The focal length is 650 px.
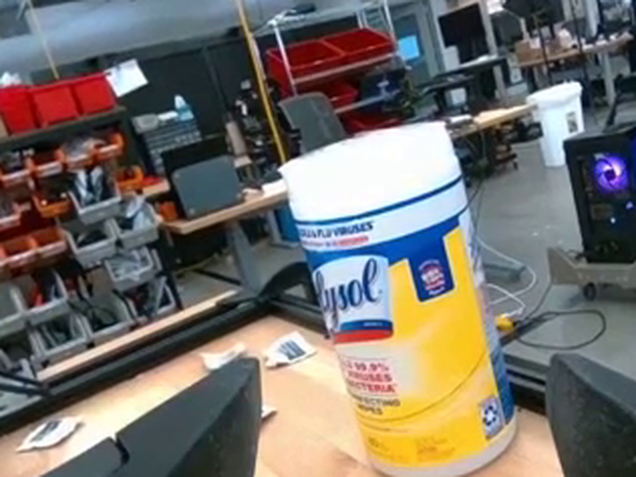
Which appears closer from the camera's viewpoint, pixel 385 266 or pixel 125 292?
pixel 385 266

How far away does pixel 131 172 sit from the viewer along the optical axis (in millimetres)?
2506

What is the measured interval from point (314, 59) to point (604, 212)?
2.089 m

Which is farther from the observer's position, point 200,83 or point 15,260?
point 200,83

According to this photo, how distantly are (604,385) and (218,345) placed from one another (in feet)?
2.393

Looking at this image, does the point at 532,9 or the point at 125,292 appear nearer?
the point at 125,292

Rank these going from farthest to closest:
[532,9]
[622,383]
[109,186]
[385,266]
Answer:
[532,9]
[109,186]
[385,266]
[622,383]

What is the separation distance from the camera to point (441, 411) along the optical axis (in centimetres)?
38.4

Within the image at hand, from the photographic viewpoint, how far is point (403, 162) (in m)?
0.344

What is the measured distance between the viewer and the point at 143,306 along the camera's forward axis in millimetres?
2575

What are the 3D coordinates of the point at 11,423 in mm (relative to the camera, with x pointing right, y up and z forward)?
(-330, -200, 701)

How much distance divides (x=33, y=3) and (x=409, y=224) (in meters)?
5.291

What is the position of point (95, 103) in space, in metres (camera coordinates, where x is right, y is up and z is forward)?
(-0.850, 0.515, 2.550)

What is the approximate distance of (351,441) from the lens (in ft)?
1.589

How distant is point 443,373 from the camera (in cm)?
37.8

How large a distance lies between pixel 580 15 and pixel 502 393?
194.95 inches

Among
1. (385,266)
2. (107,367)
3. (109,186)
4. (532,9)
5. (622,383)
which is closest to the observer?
(622,383)

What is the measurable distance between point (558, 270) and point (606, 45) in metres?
2.748

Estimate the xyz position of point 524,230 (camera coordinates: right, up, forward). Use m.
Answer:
(1.113, 0.041, 3.479)

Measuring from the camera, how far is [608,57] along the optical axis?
462.4 centimetres

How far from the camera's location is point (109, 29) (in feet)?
16.511

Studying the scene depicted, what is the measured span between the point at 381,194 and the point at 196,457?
0.283 m

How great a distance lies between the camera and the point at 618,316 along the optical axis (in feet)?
7.608
